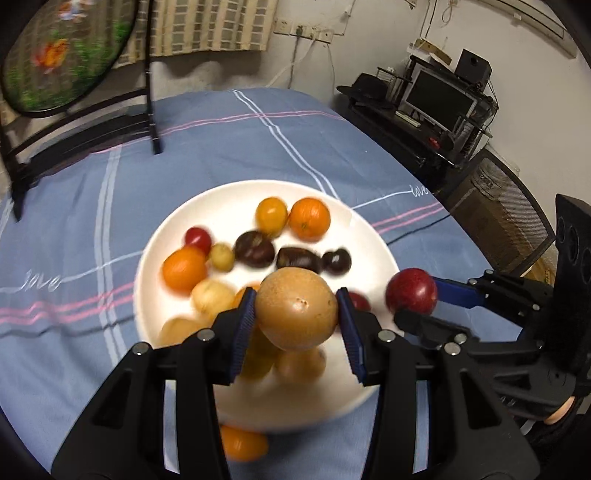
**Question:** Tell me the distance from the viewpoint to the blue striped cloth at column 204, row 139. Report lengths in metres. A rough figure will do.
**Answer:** 0.35 metres

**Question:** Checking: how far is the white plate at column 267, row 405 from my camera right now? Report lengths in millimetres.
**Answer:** 136 millimetres

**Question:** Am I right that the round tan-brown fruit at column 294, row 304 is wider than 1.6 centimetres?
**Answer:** Yes

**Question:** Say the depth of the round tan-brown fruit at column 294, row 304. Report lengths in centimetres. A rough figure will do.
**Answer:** 10 centimetres

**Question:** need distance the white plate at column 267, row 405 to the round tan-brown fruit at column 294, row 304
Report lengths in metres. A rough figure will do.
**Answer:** 0.11 metres

